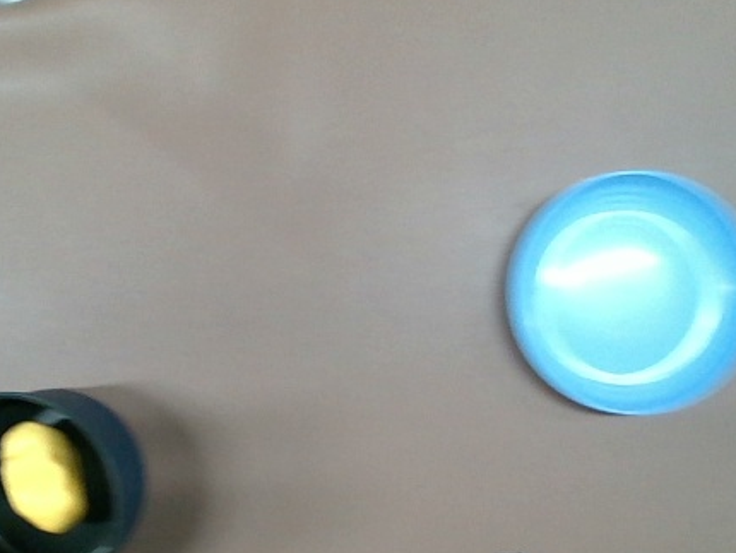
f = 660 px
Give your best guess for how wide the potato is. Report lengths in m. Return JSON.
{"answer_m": 0.060}
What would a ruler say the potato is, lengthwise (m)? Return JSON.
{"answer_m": 0.091}
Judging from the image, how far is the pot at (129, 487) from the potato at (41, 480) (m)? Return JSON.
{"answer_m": 0.080}
